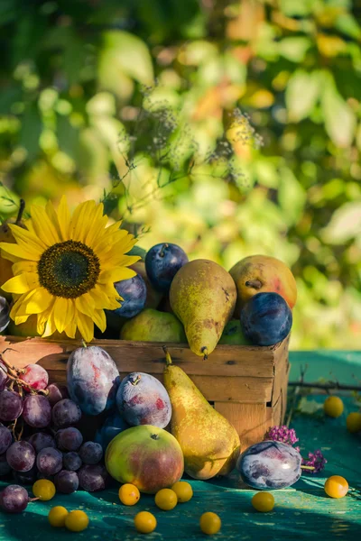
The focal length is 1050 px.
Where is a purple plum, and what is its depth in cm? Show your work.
Location: (143, 400)
Edges: (122, 380), (167, 424)
Size in the image = √((167 - 122)² + (424 - 380)²) = 63 px
Physical size ≈ 5.1 cm
Depth = focal length × physical size / size in the image = 1050 × 5.1 / 63 = 85.0 cm
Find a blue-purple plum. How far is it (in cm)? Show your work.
Location: (92, 380)
Edges: (87, 346), (97, 414)
Size in the image = √((97 - 87)² + (414 - 346)²) = 69 px
Physical size ≈ 5.6 cm
Depth = focal length × physical size / size in the image = 1050 × 5.6 / 69 = 85.2 cm
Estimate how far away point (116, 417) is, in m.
0.867
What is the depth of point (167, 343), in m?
0.903
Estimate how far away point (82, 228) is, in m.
0.895
